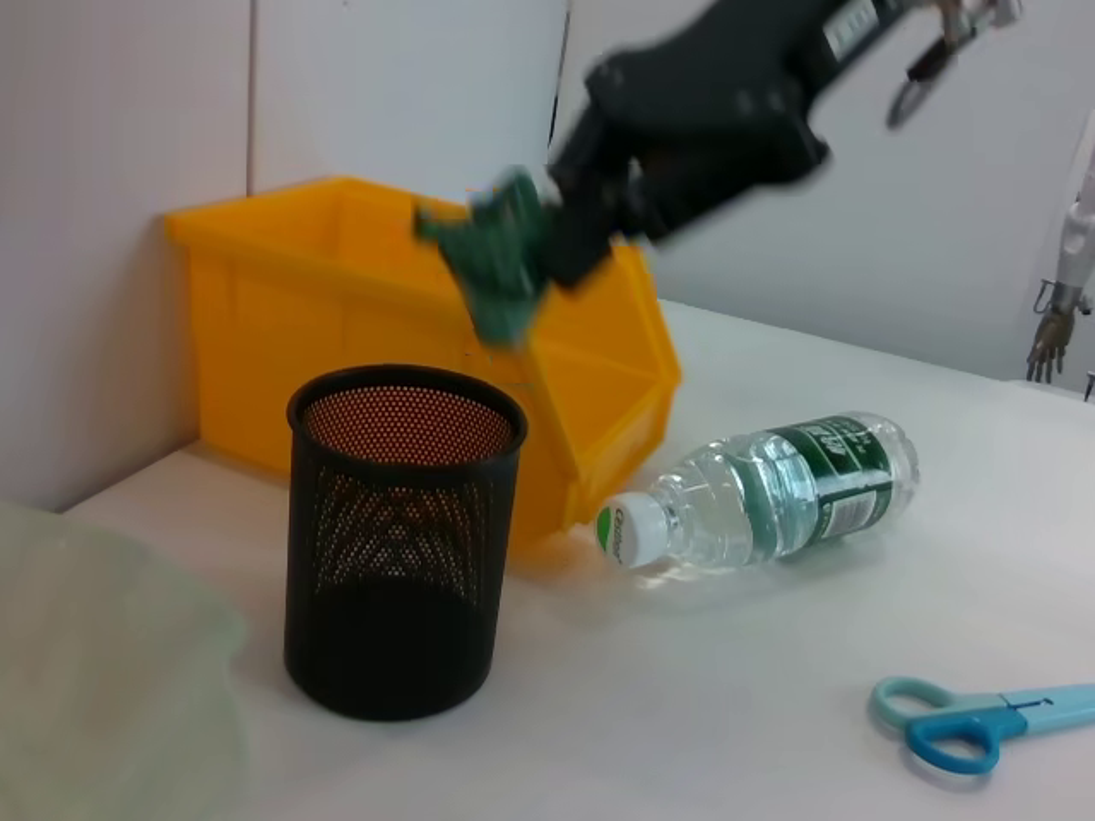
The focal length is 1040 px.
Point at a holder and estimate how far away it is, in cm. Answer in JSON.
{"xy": [404, 539], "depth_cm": 34.3}
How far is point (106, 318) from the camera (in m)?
0.458
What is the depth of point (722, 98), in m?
0.316
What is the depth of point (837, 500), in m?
0.486
